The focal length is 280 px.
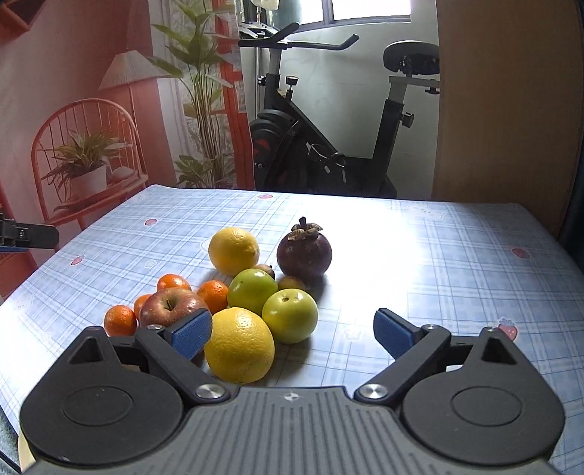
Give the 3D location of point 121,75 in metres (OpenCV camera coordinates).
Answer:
(-0.571, -0.547, 0.692)

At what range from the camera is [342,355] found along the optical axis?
0.217 meters

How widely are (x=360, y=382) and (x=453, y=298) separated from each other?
0.138m

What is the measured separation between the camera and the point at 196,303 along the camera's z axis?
21.5 centimetres

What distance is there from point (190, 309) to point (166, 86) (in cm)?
94.7

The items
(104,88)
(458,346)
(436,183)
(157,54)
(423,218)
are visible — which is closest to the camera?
(458,346)

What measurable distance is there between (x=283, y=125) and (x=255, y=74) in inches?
19.74

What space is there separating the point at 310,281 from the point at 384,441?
0.246 m

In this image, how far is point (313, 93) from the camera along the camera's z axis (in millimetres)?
1286

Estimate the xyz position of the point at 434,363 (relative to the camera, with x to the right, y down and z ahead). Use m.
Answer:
(0.043, 0.037, 0.070)

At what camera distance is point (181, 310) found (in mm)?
205

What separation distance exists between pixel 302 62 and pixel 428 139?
73.3cm

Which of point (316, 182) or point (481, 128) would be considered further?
point (316, 182)

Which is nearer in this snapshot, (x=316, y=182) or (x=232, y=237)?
(x=232, y=237)

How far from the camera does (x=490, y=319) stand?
0.218 meters

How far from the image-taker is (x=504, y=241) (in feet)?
1.058

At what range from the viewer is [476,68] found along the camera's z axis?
0.364 m

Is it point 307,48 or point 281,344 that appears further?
point 307,48

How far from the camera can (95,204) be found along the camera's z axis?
785 millimetres

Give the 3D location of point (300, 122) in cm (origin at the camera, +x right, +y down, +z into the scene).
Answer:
(3.3, -47.8, 109.7)

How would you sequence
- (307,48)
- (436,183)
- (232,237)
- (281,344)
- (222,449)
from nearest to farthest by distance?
1. (222,449)
2. (281,344)
3. (232,237)
4. (436,183)
5. (307,48)

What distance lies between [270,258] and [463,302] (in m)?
0.231

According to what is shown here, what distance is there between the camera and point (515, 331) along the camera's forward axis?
0.646ft
